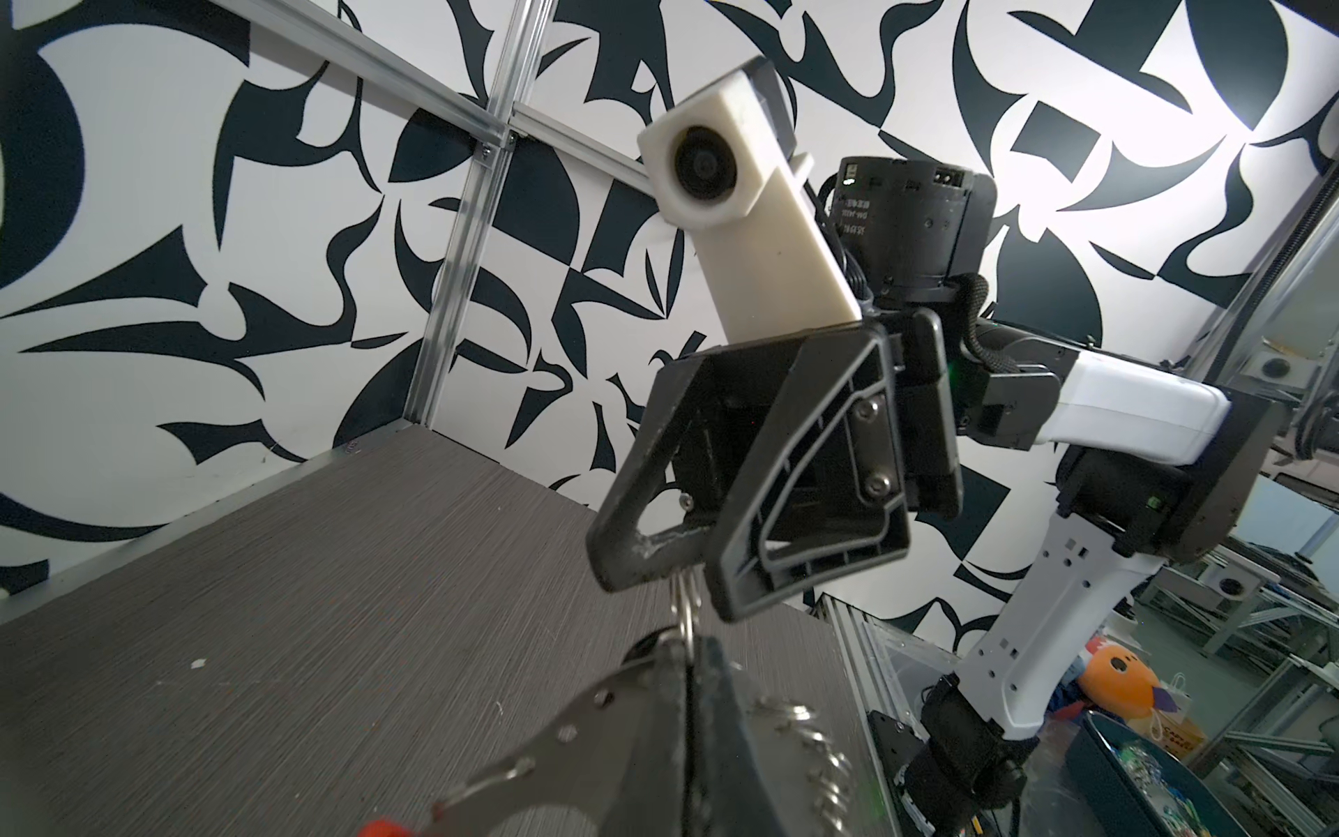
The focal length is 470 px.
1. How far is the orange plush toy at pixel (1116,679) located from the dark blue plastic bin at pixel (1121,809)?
Close to 0.248 m.
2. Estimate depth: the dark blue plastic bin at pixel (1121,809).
Looks like 0.578 m.
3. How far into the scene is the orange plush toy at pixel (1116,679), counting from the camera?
Around 0.760 m.
